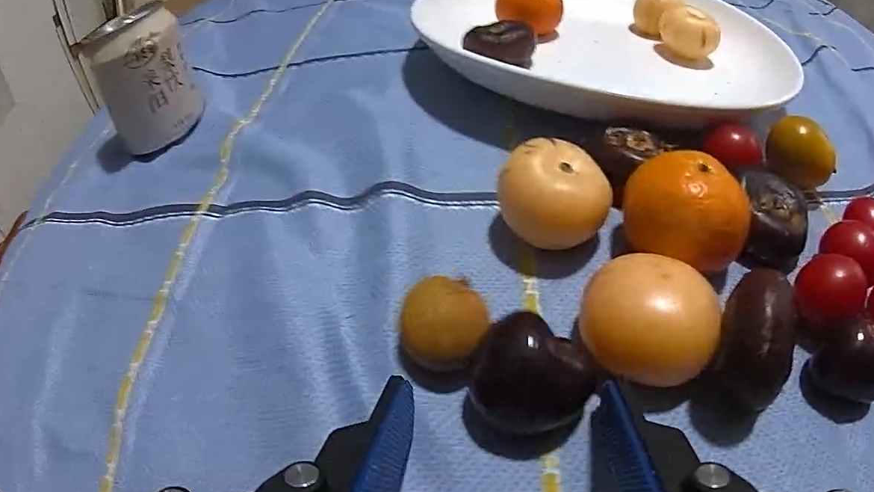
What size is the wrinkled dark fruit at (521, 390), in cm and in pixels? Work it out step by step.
True size ≈ 2.8 cm
Edges: (495, 427), (559, 337)
Size in pixels = √((559 − 495)² + (427 − 337)²) = 110 px
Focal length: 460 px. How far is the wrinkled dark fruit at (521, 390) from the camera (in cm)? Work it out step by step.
Distance = focal length × true size ÷ size in pixels = 460 × 2.8 ÷ 110 = 11.7 cm
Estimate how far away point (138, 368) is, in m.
0.131
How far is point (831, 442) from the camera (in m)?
0.116
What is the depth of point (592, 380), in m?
0.116
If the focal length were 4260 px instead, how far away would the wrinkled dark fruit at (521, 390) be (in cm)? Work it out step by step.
Distance = focal length × true size ÷ size in pixels = 4260 × 2.8 ÷ 110 = 108.4 cm
